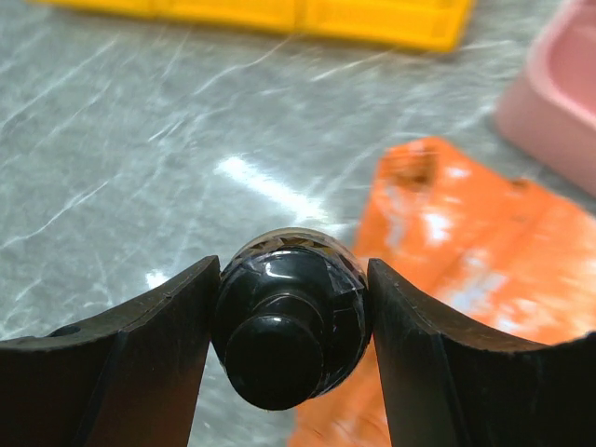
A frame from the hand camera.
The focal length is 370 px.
### Check: the orange cloth at pixel (466, 242) nearer than 37 cm to camera? (yes/no)
yes

### Verify: point (78, 56) has smaller depth from the camera than point (114, 344). (yes/no)
no

### How much further from the lens than point (448, 433) is point (143, 152)?
By about 24.5 cm.

### Which one is more distant from the lens: point (26, 179) or the small dark condiment bottle at pixel (291, 321)?
It would be point (26, 179).

### Could you estimate how far point (519, 48) is from the camera?
It's about 30.3 cm away.

